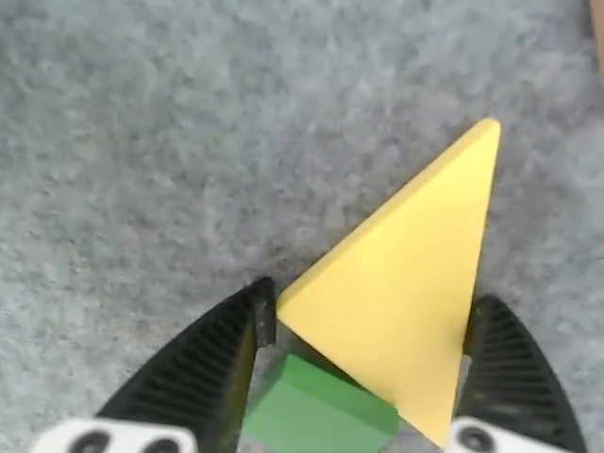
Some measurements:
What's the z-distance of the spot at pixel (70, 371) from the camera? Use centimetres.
13.5 cm.
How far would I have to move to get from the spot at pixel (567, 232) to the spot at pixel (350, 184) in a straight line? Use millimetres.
55 mm.
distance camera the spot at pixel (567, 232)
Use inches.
4.2 in.
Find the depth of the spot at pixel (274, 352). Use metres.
0.129 m.
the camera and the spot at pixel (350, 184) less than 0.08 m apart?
No.
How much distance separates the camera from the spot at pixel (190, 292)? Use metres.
0.119 m.
